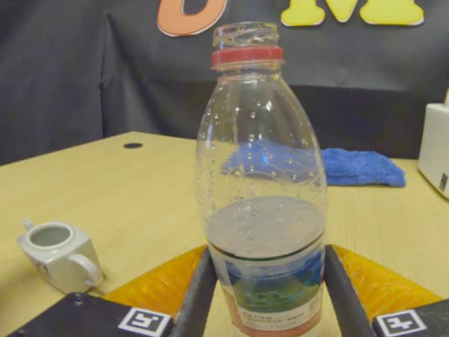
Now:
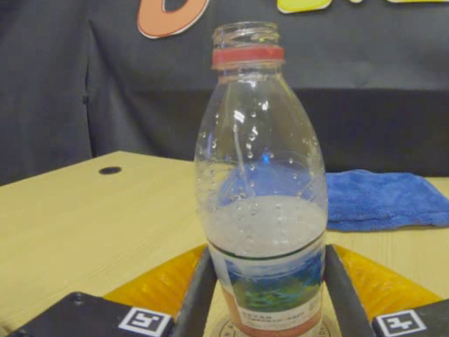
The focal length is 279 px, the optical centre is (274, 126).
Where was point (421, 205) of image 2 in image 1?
[380, 170]
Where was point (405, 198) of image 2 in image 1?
[369, 165]
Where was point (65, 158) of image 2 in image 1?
[79, 137]
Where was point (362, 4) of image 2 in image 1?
[346, 24]
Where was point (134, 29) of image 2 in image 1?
[154, 26]
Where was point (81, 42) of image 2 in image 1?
[97, 33]
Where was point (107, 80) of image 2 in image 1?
[123, 69]
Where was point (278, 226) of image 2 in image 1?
moved
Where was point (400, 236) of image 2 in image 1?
[364, 188]
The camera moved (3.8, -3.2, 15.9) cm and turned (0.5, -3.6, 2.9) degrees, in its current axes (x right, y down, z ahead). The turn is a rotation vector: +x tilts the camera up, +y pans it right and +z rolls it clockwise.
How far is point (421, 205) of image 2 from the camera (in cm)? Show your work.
Same point in image 1: (380, 170)
Lens distortion: too large to triangulate
Estimated depth: about 32.2 cm
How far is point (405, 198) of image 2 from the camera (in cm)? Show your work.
Same point in image 1: (369, 165)
Lens distortion: too large to triangulate
Estimated depth: about 35.0 cm
